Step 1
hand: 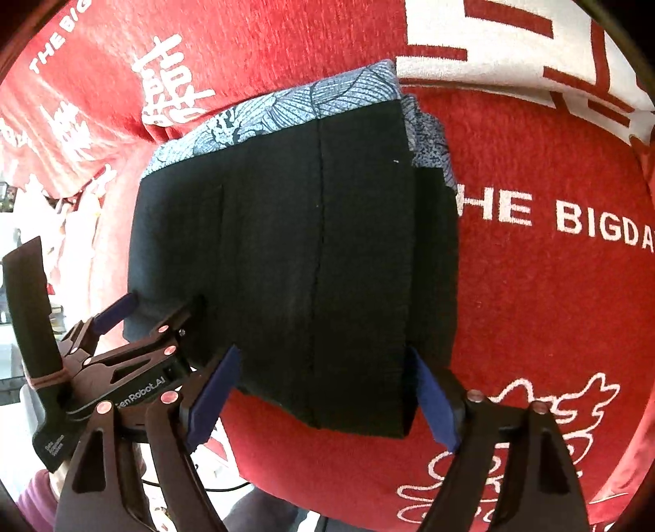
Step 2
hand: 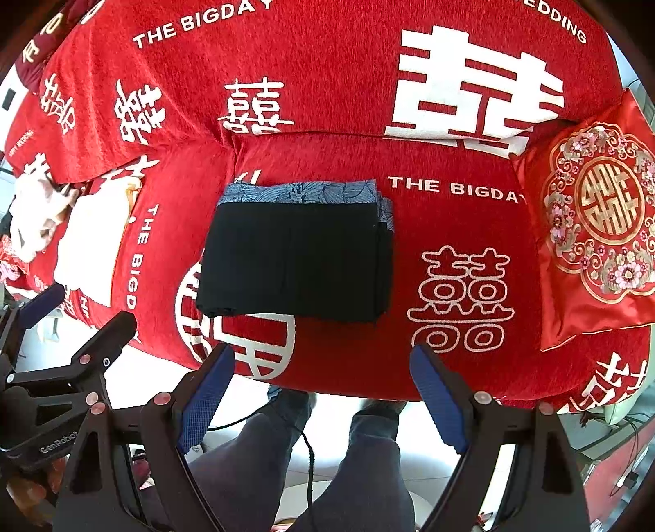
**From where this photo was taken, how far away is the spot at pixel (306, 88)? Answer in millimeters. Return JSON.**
{"estimate_mm": 364}

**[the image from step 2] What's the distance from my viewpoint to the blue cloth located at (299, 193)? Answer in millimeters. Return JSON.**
{"estimate_mm": 354}

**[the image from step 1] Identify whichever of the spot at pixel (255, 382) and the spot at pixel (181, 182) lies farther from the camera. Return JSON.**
{"estimate": "spot at pixel (181, 182)"}

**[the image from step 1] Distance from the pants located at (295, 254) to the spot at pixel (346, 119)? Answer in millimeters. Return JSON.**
{"estimate_mm": 74}

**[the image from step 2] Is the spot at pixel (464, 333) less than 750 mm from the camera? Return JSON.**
{"estimate": true}

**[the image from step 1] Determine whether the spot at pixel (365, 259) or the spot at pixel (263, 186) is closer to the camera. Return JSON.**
{"estimate": "spot at pixel (365, 259)"}

